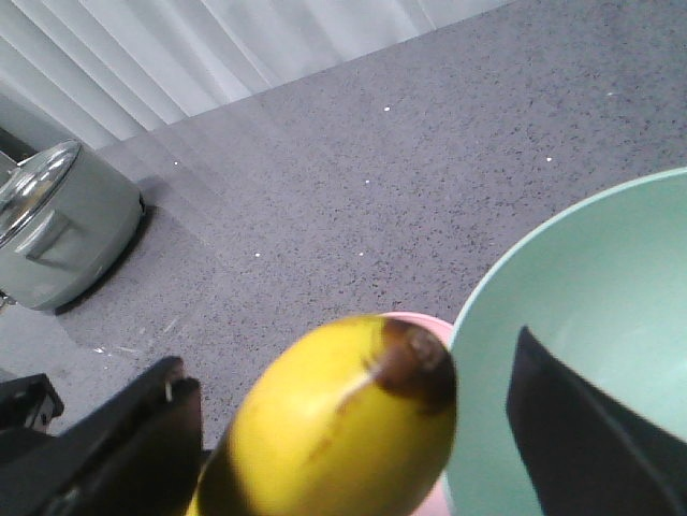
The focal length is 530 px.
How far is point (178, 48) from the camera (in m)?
0.90
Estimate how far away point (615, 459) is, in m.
0.07
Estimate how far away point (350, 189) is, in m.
0.56
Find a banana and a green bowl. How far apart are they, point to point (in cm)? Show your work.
Banana: pixel (345, 429), depth ≈ 8.3 cm
Green bowl: pixel (595, 280), depth ≈ 26.5 cm
Gap in the image plane ≈ 12.7 cm
Depth gap = 26.5 − 8.3 = 18.2 cm
Total distance = √(gap in the image plane² + depth gap²) = √(12.7² + 18.2²) = 22.2 cm
